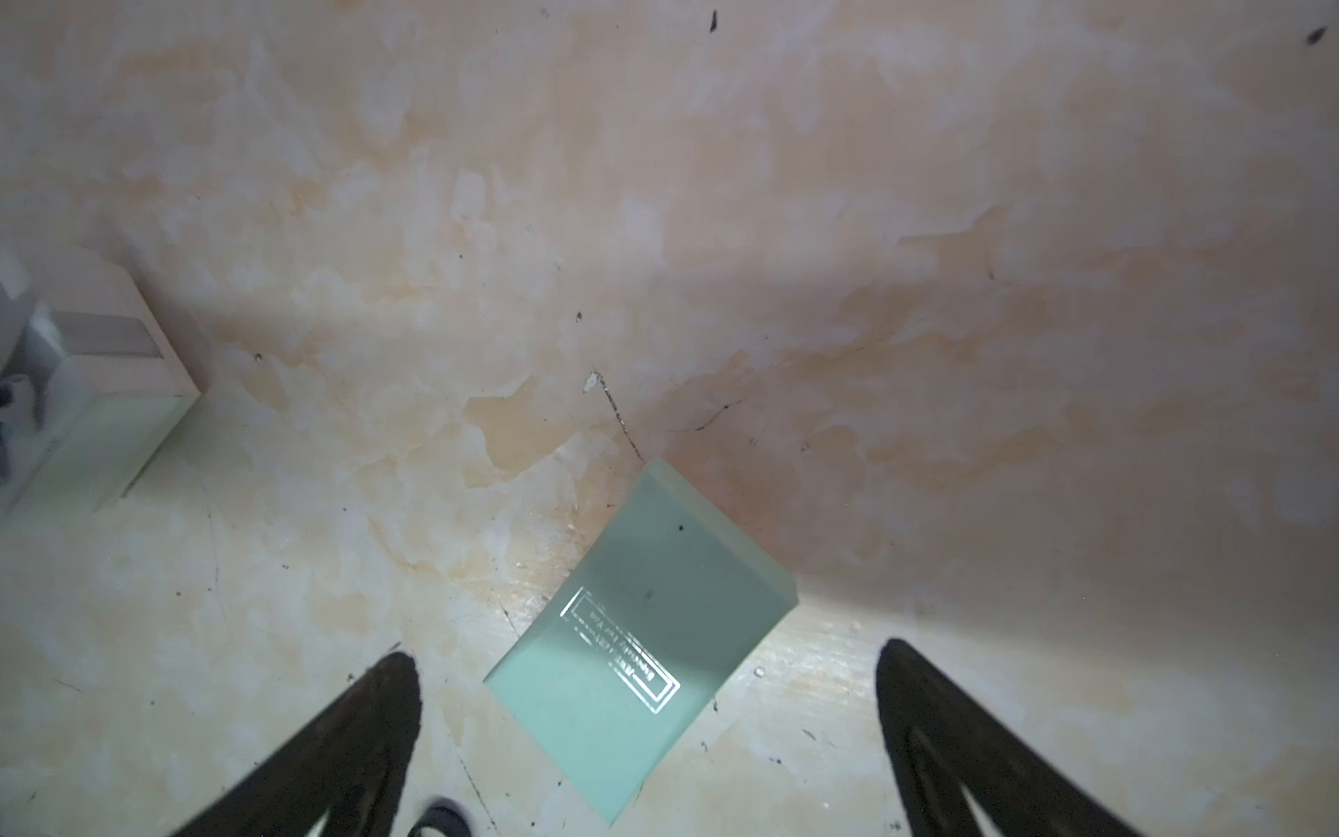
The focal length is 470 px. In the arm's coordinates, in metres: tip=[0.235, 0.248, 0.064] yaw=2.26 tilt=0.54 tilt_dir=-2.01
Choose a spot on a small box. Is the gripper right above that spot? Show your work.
Small box: pixel (676, 594)
Going straight down, the gripper lands at: (683, 610)
Error right in the image ≈ -0.002 m
Error up in the image ≈ 0.004 m
Image right, in the arm's axes = (cos(yaw), sin(yaw)) = (cos(2.26), sin(2.26)) = (-0.636, 0.772)
Image up, in the arm's axes = (-sin(yaw), cos(yaw)) = (-0.772, -0.636)
Move = error right × image right + error up × image up = -0.002 × (-0.636, 0.772) + 0.004 × (-0.772, -0.636) = (-0.002, -0.004) m
New position = tip + move = (0.235, 0.248) + (-0.002, -0.004) = (0.233, 0.244) m
Length of the move = √((-0.002)² + (-0.004)²) = 0.004 m
Lined up (within 0.02 m)? 0.004 < 0.02, so yes
